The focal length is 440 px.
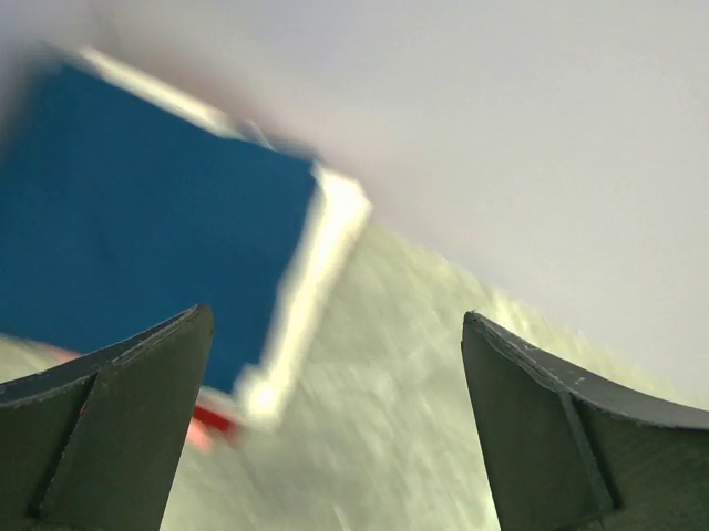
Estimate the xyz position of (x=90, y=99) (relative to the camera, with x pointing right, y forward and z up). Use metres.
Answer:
(-0.205, 0.334, 0.132)

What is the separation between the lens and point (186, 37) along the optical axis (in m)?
0.351

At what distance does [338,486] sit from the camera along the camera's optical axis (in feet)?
1.248

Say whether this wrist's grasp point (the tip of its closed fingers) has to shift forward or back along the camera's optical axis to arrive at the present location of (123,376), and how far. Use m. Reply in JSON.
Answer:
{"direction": "back", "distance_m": 0.056}

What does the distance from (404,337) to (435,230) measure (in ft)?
0.377

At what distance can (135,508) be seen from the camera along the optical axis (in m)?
0.100

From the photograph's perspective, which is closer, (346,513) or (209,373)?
(209,373)

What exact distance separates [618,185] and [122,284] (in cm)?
36.7

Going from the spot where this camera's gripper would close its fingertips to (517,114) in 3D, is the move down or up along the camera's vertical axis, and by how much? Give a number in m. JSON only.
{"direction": "up", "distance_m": 0.122}

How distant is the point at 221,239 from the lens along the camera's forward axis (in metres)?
0.340

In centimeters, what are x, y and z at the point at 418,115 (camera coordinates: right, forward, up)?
(5.0, 32.8, 11.6)

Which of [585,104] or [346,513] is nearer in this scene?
[585,104]

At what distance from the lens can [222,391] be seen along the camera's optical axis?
315 mm

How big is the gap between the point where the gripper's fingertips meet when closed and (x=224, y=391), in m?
0.201

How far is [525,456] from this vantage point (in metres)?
0.094

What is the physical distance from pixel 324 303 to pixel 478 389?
302mm

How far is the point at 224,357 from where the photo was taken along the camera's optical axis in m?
0.318

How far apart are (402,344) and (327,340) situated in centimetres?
7.8

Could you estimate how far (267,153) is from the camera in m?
0.363

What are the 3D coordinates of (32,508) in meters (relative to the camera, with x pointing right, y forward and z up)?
(-0.053, 0.071, -0.040)

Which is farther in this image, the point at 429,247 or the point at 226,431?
the point at 429,247

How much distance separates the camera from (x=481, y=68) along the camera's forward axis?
273 mm

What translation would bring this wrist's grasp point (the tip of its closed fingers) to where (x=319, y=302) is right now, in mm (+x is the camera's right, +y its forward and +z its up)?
(-27, 275, -16)

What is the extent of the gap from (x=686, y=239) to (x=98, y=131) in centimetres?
46.2

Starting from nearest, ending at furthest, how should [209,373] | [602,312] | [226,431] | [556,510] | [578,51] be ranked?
[556,510], [578,51], [209,373], [226,431], [602,312]

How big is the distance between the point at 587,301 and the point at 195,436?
0.402 m

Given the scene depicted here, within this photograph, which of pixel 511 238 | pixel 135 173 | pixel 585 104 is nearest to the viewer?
pixel 585 104
